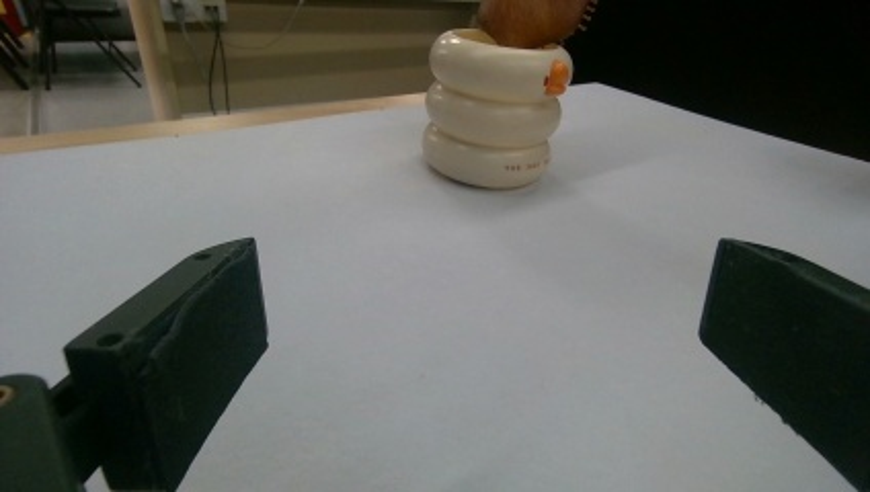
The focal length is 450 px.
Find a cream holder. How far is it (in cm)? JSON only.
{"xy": [493, 109], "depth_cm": 30.4}
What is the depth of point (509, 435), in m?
0.167
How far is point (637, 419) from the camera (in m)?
0.178
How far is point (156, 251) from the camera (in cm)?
24.2
